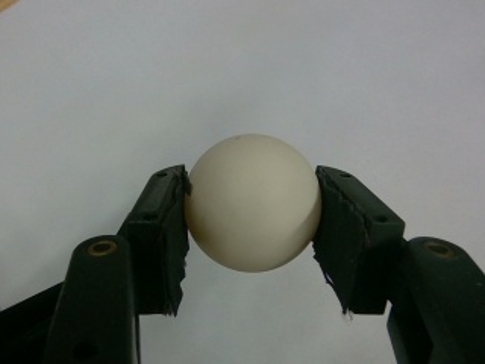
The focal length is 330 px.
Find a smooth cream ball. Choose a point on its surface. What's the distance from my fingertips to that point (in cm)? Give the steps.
Where the fingertips would meet: at (247, 204), depth ≈ 11.4 cm
Smooth cream ball: at (252, 207), depth ≈ 8.5 cm
Forward = object depth − fingertip depth = 8.5 − 11.4 = -2.9 cm
Right of the fingertips ≈ -0.1 cm
Down from the fingertips ≈ -0.1 cm
Straight-line distance = √(forward² + right² + down²) = √((-2.9)² + (-0.1)² + (-0.1)²) = 2.9 cm
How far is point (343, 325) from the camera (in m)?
0.194
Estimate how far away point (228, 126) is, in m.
0.232
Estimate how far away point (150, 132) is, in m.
0.231
